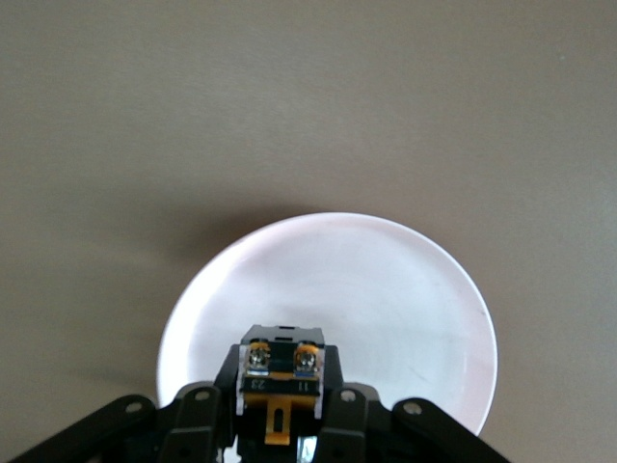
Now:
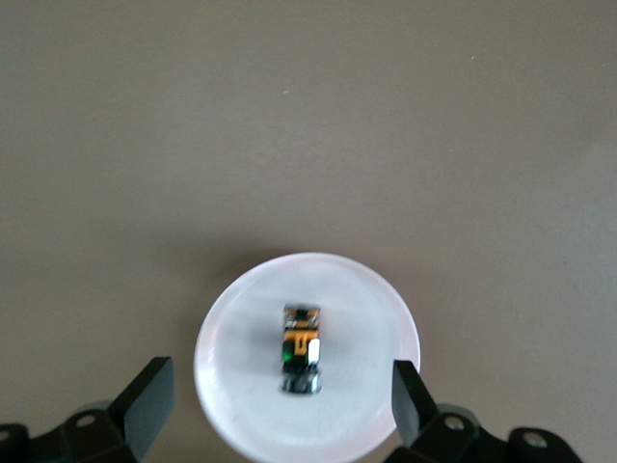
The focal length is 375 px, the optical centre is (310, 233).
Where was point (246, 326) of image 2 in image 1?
[236, 320]
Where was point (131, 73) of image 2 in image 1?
out of view
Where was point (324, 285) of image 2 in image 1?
[354, 261]
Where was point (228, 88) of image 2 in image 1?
out of view
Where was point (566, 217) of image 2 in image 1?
out of view
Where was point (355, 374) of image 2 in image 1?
[394, 388]
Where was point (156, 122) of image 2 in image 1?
out of view
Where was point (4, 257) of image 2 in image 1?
out of view
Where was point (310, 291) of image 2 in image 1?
[333, 270]
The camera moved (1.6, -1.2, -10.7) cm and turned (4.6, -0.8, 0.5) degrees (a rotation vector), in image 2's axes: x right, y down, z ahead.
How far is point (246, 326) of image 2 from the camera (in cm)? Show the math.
In image 1: (236, 320)
Lens distortion: small
With the camera's turn undone = (236, 320) rotated by (-4.6, 0.8, -0.5) degrees = (241, 353)
Parallax in y = 353 - 326 = 27 px
Pixels from centre = 353 - 233 = 120 px
Depth = (focal length * move down - pixels from centre * move ahead) / parallax = (375 * (-1.2) - 120 * (-10.7)) / 27 = (-450 - (-1284)) / 27 = 834 / 27 = 30.9 cm
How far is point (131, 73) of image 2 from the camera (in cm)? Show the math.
In image 1: out of view, so can't triangulate
Depth by eye ~ 29.5 cm
